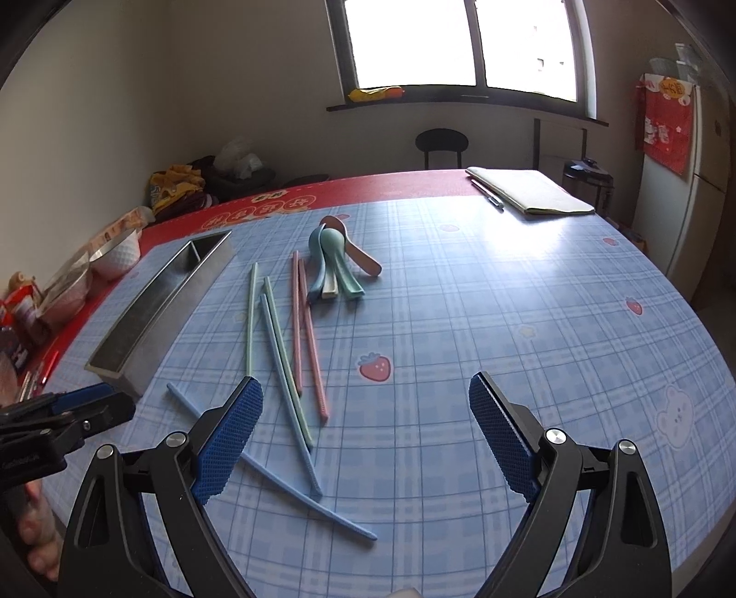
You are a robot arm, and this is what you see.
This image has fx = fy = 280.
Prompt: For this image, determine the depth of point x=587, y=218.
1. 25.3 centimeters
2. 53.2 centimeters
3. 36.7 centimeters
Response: 3

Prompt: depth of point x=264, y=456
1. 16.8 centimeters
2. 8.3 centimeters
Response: 1

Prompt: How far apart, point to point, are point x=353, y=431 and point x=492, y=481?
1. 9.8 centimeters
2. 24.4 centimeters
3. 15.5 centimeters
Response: 1

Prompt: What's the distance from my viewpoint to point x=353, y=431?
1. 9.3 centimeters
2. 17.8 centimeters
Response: 2

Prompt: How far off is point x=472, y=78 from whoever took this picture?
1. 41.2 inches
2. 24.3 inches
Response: 1

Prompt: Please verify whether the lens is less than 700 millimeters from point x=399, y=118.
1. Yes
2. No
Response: 2

